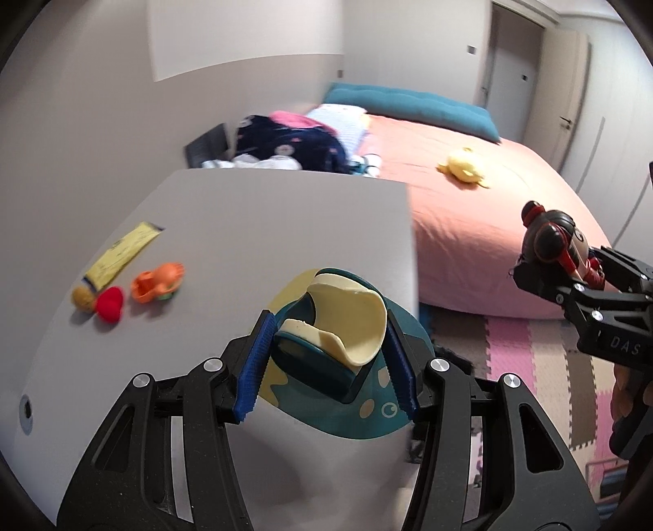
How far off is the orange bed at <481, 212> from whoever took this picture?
From the viewpoint of this photo, the orange bed at <481, 212> is 857 millimeters away.
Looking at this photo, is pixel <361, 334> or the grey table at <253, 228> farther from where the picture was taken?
Between pixel <361, 334> and the grey table at <253, 228>, the more distant from the lens is the grey table at <253, 228>.
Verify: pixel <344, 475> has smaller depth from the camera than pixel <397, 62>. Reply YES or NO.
YES
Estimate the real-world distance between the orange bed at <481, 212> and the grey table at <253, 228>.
As the crow flies, the orange bed at <481, 212> to the grey table at <253, 228> is 895 millimeters.
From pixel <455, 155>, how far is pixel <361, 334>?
The vector from pixel <455, 155> to pixel <361, 334> has a length of 1200 millimeters.
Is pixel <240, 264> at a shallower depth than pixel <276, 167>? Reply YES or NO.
YES
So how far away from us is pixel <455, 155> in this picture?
The camera depth at pixel <455, 155> is 1003 millimeters.
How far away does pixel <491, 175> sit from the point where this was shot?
Pixel <491, 175> lies at roughly 1094 millimeters from the camera.
